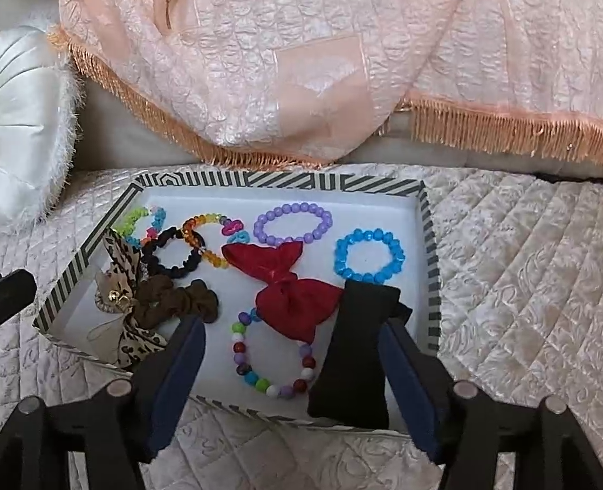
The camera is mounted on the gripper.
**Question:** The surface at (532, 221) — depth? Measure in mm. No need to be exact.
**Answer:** 288

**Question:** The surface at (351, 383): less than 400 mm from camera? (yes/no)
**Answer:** yes

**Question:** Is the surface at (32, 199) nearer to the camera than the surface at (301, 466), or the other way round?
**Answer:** surface at (301, 466)

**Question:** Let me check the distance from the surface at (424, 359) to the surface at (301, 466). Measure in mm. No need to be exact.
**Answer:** 141

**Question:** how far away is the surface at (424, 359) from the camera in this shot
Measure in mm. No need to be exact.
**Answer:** 88

